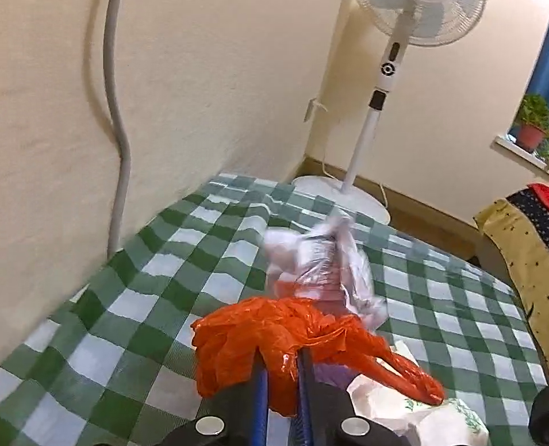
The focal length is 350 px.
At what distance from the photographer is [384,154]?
1.448 m

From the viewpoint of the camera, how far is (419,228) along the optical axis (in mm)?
1418

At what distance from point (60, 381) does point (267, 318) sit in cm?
14.1

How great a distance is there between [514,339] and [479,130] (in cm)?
123.6

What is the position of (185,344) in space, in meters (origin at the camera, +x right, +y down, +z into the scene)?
(-0.064, 0.086, 0.238)

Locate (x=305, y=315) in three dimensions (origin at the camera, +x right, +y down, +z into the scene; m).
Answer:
(0.013, 0.039, 0.144)

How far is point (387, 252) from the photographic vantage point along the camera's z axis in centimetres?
43.8

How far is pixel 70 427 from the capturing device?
15.3 cm

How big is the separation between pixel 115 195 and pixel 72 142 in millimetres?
83

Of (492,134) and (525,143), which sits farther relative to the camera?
(525,143)

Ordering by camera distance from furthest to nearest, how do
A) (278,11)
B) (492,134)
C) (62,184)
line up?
(492,134), (278,11), (62,184)

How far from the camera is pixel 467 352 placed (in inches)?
12.09

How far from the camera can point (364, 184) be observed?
1515mm

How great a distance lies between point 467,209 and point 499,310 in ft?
4.049

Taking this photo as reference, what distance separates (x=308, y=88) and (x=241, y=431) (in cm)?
106.5

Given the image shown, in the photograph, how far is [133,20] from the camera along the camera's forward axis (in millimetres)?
208

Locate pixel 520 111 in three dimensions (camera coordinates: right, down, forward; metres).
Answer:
(1.182, -0.589, 1.368)

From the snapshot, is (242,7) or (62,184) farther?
(242,7)

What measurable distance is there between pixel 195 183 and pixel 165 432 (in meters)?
0.337

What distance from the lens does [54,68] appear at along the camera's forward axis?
16.2 cm

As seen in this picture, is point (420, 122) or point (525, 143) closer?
point (420, 122)

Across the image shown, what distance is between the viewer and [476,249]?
1.084 m

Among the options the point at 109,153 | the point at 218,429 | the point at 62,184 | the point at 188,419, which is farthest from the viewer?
the point at 109,153
